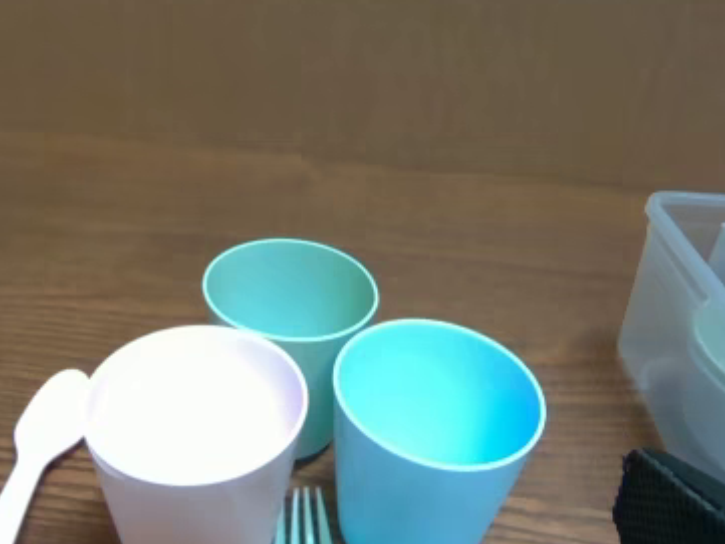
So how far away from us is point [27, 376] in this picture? Approximately 33.2 cm.
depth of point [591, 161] Approximately 61.4 cm.
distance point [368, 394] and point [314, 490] Approximately 5.6 cm.
